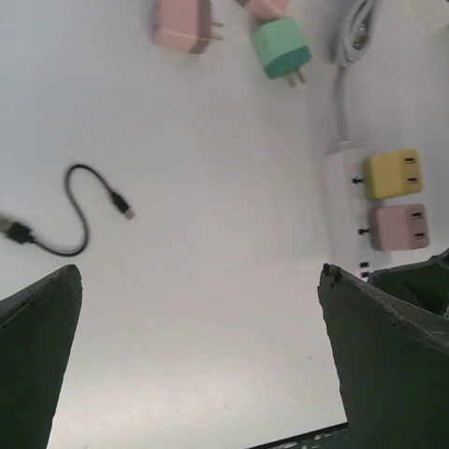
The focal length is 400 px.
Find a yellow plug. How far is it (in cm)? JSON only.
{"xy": [393, 173], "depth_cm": 35.6}
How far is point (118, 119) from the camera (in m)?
0.328
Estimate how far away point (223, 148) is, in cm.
36.5
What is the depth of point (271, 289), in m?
0.375
